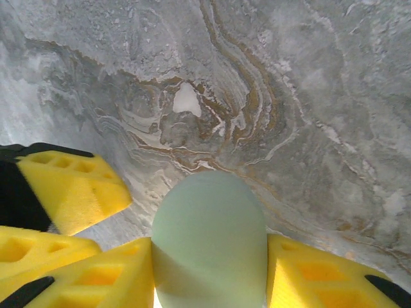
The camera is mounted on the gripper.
The vector from the point at (251,203) to the mint case near (209,218) has a length of 15 mm.
Relative to the camera, the point at (102,204) sits at a depth of 143 mm.
The scene depth at the mint case near (209,218) is 80 mm.
